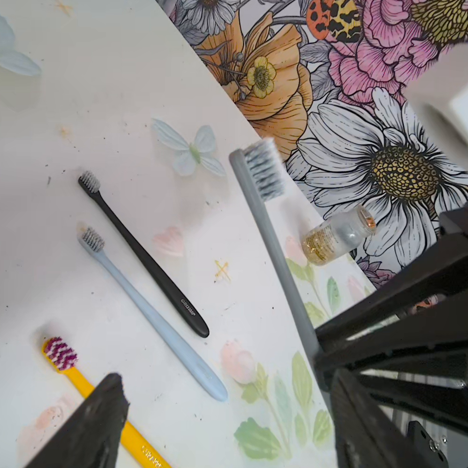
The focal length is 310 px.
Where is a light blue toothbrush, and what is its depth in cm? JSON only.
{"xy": [89, 239], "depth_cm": 27.1}
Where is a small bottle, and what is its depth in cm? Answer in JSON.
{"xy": [344, 231], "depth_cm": 42.3}
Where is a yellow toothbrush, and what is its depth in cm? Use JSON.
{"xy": [58, 352], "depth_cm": 21.2}
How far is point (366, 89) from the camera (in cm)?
50.0
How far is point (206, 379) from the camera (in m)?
0.276
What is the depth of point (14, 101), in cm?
30.1
